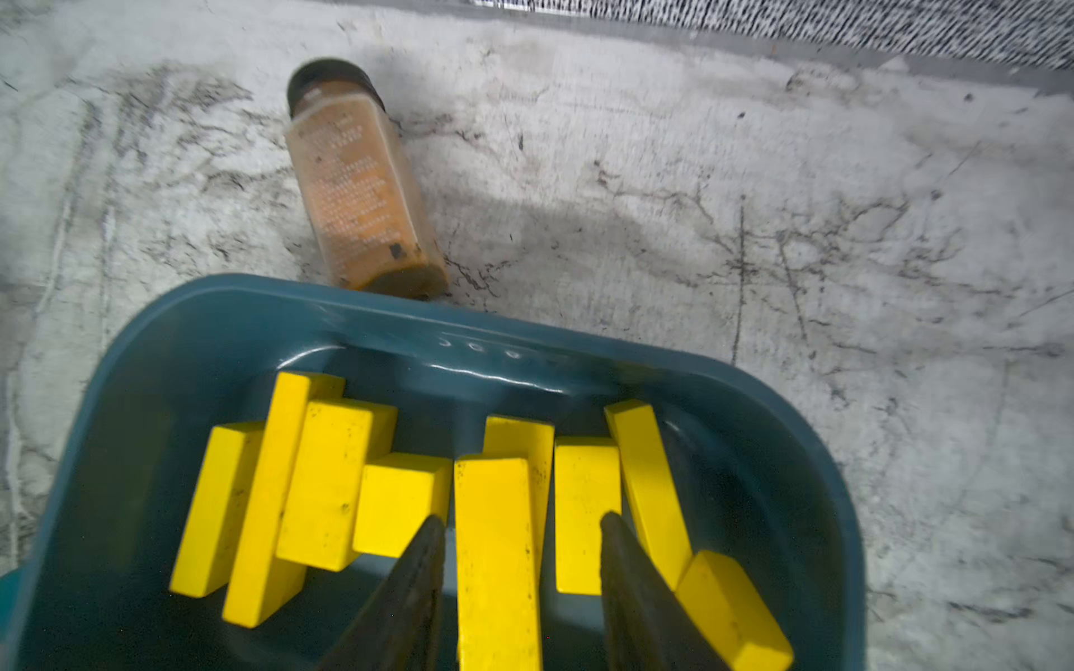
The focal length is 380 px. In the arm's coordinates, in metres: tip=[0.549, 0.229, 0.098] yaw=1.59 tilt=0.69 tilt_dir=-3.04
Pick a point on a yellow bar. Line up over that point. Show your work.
Yellow bar: at (494, 552)
Spot straight below the gripper: (532, 503)
Error right in the picture ≈ -0.014 m
Error up in the picture ≈ -0.015 m
Picture right, in the arm's axes = (cos(yaw), sin(yaw)) = (cos(1.59), sin(1.59)) = (-0.019, 1.000)
Picture up, in the arm's axes = (-sin(yaw), cos(yaw)) = (-1.000, -0.019)
Move = error right × picture right + error up × picture up = -0.014 × (-0.019, 1.000) + (-0.015) × (-1.000, -0.019) = (0.015, -0.014) m
Target = tip + move = (0.549, 0.229) + (0.015, -0.014) = (0.564, 0.215) m
Distance to move = √(0.015² + (-0.014)²) = 0.021 m
Lined up already (within 0.02 m)? 0.021 ≥ 0.02, so no
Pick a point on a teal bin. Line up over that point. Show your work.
Teal bin: at (192, 313)
Spot straight below the gripper: (532, 503)
Error right in the picture ≈ -0.122 m
Error up in the picture ≈ 0.061 m
Picture right, in the arm's axes = (cos(yaw), sin(yaw)) = (cos(1.59), sin(1.59)) = (-0.019, 1.000)
Picture up, in the arm's axes = (-sin(yaw), cos(yaw)) = (-1.000, -0.019)
Move = error right × picture right + error up × picture up = -0.122 × (-0.019, 1.000) + 0.061 × (-1.000, -0.019) = (-0.059, -0.123) m
Target = tip + move = (0.549, 0.229) + (-0.059, -0.123) = (0.490, 0.106) m
Distance to move = √((-0.059)² + (-0.123)²) = 0.136 m
Lined up already (within 0.02 m)? 0.136 ≥ 0.02, so no
